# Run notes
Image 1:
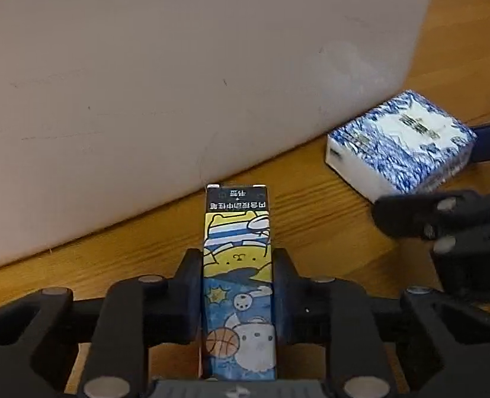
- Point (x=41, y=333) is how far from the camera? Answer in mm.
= 76
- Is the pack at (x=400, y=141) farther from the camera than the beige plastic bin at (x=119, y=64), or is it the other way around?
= pack
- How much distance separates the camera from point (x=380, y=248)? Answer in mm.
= 179
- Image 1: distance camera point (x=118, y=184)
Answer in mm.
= 146
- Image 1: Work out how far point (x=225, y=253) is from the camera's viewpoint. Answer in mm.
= 138
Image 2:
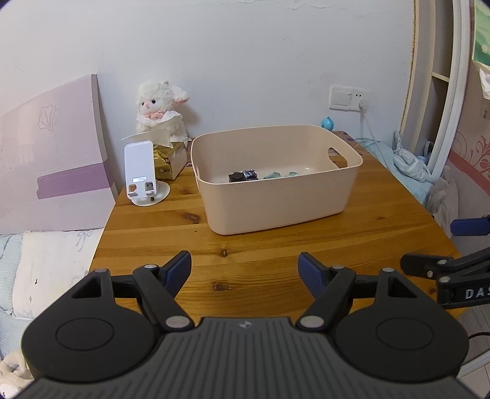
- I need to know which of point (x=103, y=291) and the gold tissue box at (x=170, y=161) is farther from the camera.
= gold tissue box at (x=170, y=161)
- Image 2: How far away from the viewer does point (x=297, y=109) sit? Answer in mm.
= 728
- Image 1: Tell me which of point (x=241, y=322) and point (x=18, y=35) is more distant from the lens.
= point (x=241, y=322)
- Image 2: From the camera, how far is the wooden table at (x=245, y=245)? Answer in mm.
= 375
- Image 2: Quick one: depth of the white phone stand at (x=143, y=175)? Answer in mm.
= 431
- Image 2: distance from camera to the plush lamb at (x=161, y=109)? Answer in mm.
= 562
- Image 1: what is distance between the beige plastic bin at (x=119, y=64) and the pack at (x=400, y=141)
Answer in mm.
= 130
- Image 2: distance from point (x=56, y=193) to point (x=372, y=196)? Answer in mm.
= 1017
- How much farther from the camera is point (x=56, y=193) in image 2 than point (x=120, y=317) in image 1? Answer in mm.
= 553
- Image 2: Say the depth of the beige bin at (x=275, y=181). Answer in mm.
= 309
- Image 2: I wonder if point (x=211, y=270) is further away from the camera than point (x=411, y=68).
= no
